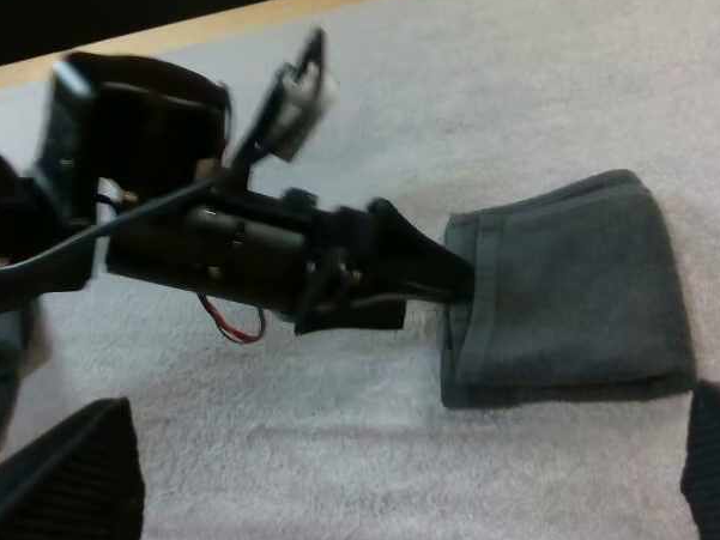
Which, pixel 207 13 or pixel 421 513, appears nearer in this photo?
pixel 421 513

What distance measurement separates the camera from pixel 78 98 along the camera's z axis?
1.111 feet

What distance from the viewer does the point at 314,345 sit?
0.545m

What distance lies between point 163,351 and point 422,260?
28.5 centimetres

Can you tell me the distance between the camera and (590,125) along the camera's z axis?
1.832 feet

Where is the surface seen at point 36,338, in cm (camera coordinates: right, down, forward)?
(-28.7, 6.1, 65.4)

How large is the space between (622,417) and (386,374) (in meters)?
0.158

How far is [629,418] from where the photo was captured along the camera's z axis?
0.437 m

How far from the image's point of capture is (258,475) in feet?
1.659

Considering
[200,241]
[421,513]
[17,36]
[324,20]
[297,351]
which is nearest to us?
[200,241]

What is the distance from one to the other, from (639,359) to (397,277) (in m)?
0.162

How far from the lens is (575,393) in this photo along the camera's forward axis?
17.98 inches

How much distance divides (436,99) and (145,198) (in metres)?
0.336

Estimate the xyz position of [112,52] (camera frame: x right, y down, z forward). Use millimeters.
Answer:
(-287, -253, 861)

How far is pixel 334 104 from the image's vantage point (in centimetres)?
67.4

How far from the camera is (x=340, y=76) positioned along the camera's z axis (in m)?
0.691

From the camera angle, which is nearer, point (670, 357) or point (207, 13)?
point (670, 357)

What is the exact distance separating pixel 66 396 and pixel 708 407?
0.590 m

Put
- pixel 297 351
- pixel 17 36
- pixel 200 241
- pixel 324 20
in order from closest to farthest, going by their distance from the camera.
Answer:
pixel 200 241
pixel 297 351
pixel 324 20
pixel 17 36

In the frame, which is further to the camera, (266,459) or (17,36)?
(17,36)

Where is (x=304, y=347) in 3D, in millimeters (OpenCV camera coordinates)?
(-41, 59, 547)

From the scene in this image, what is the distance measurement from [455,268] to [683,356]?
0.482 ft

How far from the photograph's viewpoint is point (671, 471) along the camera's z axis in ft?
1.360
